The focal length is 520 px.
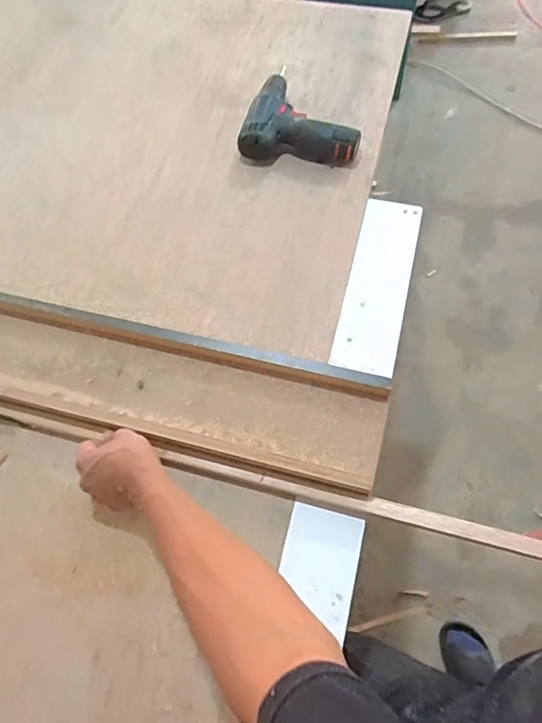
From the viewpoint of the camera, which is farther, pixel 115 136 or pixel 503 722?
pixel 115 136

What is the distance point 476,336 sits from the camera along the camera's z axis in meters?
1.574

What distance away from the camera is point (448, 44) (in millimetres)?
2095

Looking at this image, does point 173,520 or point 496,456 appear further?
point 496,456

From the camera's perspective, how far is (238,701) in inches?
12.15

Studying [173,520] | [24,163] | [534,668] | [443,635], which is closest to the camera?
[173,520]

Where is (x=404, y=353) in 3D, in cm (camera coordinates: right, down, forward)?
(39.8, -2.5, 153.5)

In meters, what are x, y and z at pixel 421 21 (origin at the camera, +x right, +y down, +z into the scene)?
(0.620, -1.398, 2.129)

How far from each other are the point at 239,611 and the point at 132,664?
27.7 cm

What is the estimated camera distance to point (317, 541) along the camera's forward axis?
0.583 m

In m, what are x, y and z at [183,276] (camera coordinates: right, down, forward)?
(-0.127, -0.122, 0.747)

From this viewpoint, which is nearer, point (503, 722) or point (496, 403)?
point (503, 722)

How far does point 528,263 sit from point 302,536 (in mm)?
1460

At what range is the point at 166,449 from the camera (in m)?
0.622

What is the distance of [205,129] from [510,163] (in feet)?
4.497

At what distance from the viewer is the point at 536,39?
205.8cm

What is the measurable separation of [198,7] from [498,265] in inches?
47.36

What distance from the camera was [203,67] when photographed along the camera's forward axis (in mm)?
953

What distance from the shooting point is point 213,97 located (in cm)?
91.8

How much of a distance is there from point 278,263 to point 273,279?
0.085ft

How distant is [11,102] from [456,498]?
52.80 inches

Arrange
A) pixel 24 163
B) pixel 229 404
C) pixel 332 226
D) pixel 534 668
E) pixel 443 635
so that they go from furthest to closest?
pixel 443 635 > pixel 24 163 > pixel 332 226 > pixel 229 404 > pixel 534 668

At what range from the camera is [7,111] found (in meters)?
0.878
